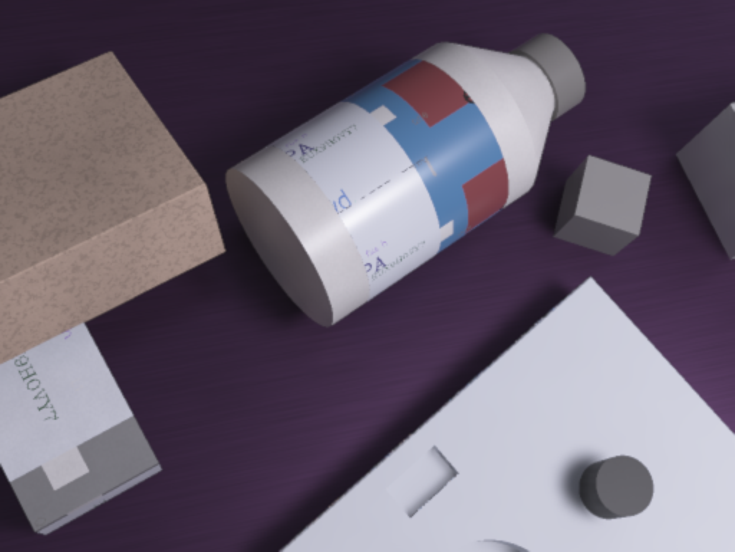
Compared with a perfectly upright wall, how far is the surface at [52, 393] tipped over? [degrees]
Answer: 90
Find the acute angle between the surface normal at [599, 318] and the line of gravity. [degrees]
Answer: 0
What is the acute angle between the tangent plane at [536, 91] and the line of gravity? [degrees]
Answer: 49
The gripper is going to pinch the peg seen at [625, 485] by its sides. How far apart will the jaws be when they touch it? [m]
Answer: 0.020
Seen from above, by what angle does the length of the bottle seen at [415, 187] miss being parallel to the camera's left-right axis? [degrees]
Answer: 36
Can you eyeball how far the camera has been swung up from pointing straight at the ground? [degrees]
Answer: 19
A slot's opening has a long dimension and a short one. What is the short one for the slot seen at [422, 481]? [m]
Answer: 0.012
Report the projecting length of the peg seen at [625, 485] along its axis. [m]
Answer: 0.016
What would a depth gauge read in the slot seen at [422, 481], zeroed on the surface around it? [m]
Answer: 0.004
